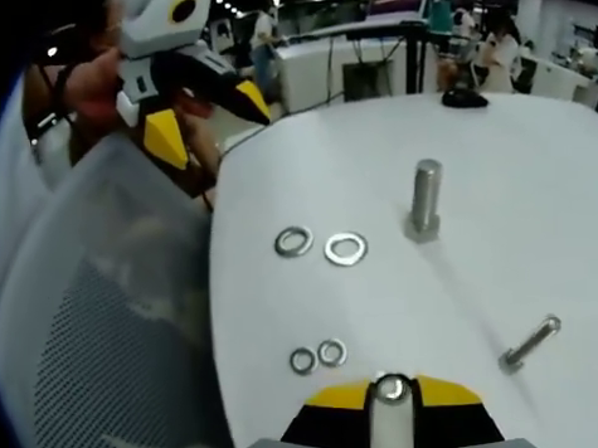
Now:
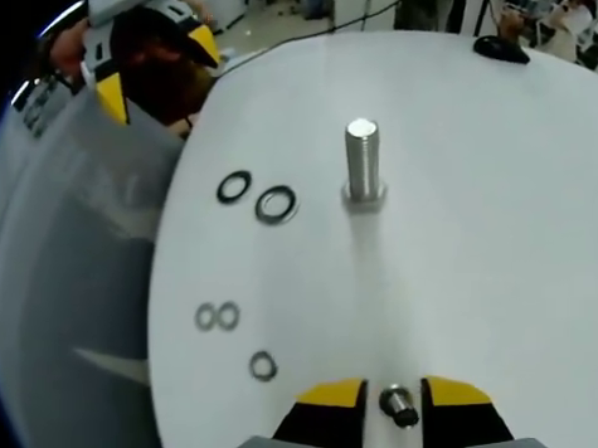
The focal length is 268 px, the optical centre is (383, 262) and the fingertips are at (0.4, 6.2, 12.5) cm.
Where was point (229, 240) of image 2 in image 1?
[307, 287]
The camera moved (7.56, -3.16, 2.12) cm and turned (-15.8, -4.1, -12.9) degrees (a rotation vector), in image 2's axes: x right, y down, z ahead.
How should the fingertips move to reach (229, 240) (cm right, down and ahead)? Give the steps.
In image 1: (307, 287)
Lens distortion: too large to triangulate
Depth ≈ 17.8 cm
Right of the camera ≈ -11.6 cm
Down from the camera ≈ -1.7 cm
From the fingertips = (right, down, depth) - fingertips = (-11.6, -1.7, 17.8) - (0.4, 6.2, 12.5) = (-12.0, -7.9, 5.3) cm
If I closed now, would that point be between the fingertips? no
